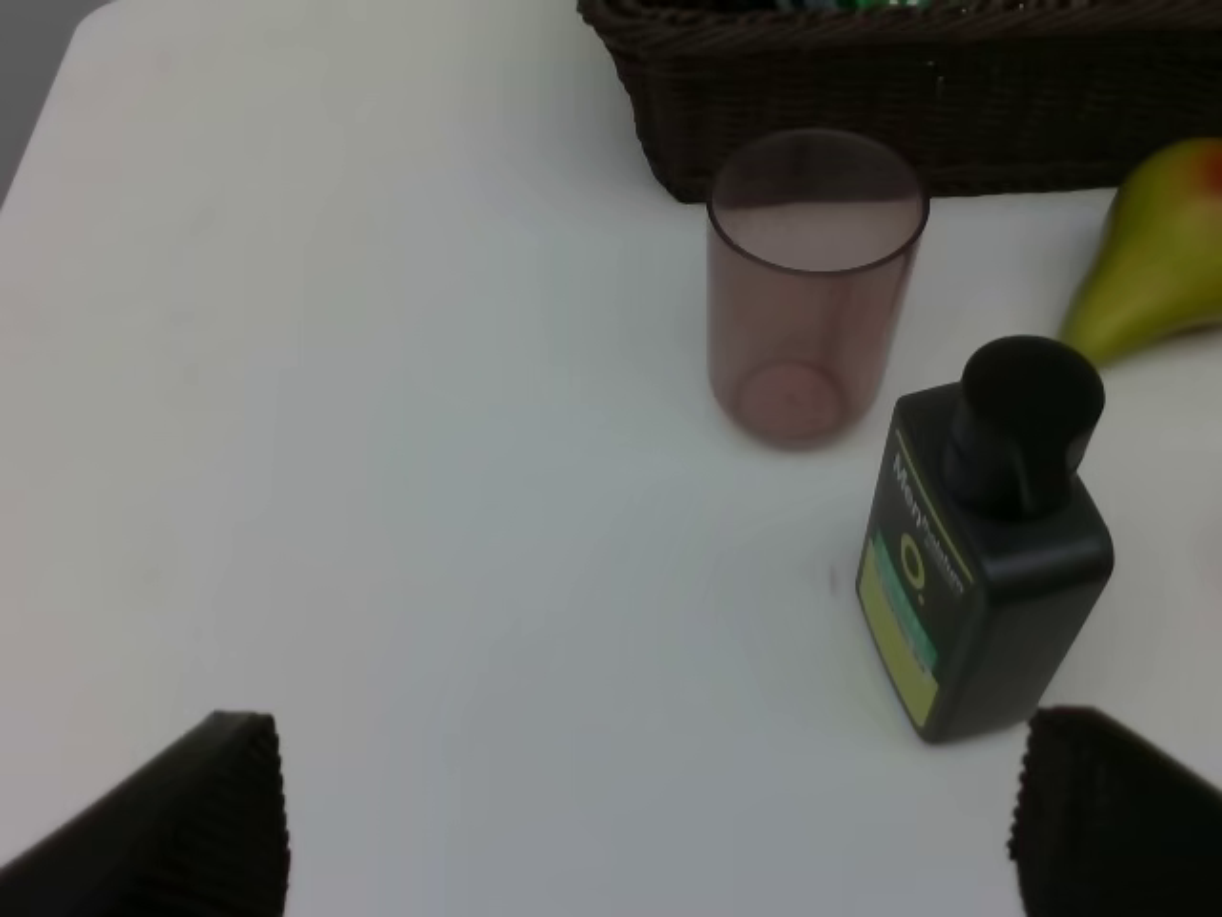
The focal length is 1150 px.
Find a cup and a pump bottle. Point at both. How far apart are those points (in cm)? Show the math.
Cup: at (810, 279), depth ≈ 33.4 cm
Pump bottle: at (984, 572), depth ≈ 26.9 cm
Gap in the image plane ≈ 8.3 cm
Depth gap = 33.4 - 26.9 = 6.5 cm
Distance = √(gap in the image plane² + depth gap²) = √(8.3² + 6.5²) = 10.5 cm
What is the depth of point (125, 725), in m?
0.353
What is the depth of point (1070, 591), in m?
0.270
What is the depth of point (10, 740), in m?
0.349
